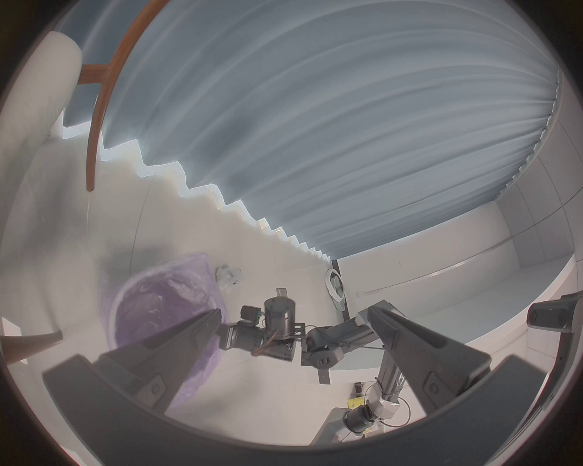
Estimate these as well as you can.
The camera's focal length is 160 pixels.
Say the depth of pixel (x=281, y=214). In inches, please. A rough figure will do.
About 37in.

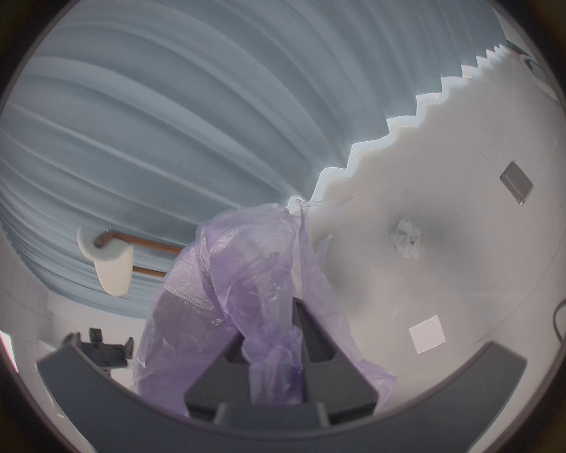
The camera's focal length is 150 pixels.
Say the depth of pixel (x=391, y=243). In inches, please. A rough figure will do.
About 16in.

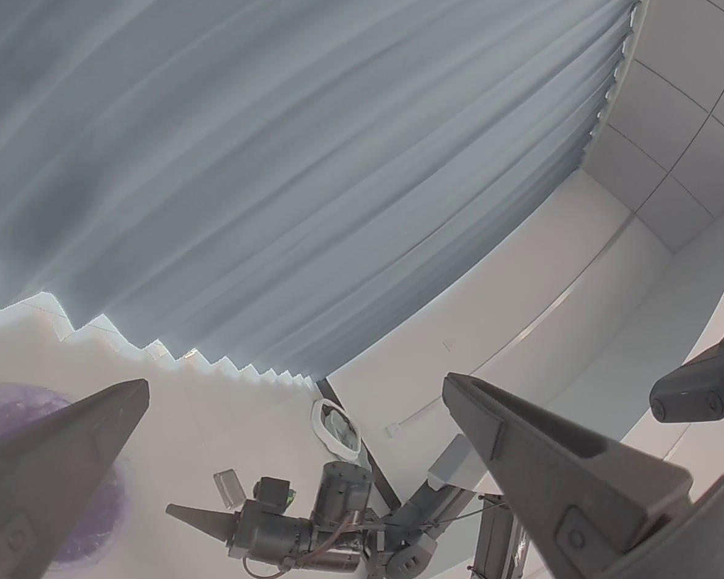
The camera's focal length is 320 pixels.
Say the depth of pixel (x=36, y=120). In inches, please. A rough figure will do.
About 10in.

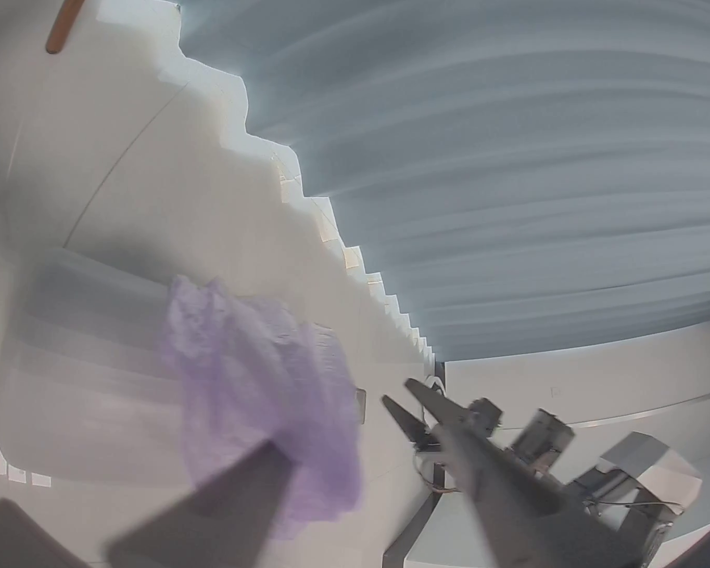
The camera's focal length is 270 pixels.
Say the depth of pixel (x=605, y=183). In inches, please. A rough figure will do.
About 19in.

